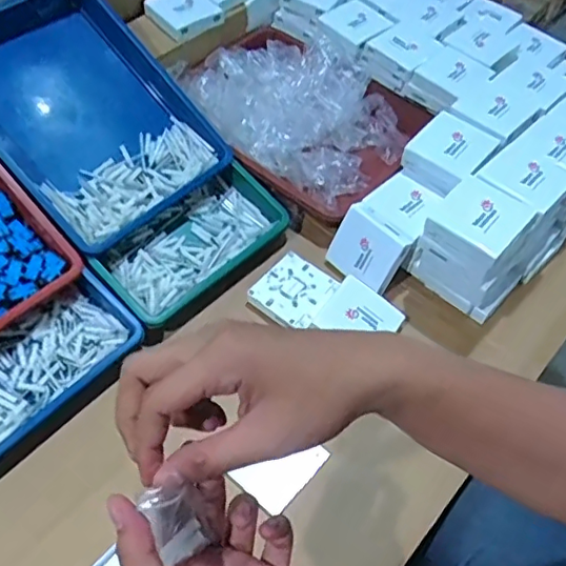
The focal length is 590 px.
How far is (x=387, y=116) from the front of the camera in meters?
0.86

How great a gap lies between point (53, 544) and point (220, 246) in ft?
1.23

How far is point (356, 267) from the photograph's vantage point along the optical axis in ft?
2.38

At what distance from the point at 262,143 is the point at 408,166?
0.677ft

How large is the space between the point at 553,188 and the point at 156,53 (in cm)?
55.7

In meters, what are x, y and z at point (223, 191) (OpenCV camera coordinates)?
(-0.079, -0.121, 0.782)

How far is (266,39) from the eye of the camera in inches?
35.22

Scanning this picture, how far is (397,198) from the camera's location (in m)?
0.72

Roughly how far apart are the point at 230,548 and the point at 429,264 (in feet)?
1.41

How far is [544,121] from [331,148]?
0.918 ft

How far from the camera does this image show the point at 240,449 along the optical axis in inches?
11.98

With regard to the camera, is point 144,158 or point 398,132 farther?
point 398,132

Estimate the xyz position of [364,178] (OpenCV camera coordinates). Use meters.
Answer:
(0.113, -0.146, 0.819)

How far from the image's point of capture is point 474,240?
0.61 meters

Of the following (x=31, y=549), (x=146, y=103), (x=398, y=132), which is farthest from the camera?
(x=398, y=132)

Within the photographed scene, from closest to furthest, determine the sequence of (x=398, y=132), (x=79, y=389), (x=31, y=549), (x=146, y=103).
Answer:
(x=31, y=549) → (x=79, y=389) → (x=146, y=103) → (x=398, y=132)

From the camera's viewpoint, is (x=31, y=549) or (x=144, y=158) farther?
(x=144, y=158)

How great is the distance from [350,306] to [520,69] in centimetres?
42.9

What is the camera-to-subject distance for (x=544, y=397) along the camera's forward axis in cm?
36.3

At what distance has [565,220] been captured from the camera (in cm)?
74.5

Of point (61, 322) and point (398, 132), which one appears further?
point (398, 132)

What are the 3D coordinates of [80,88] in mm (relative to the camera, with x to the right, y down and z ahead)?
(-260, -250, 757)

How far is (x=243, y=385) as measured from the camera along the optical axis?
0.30 m
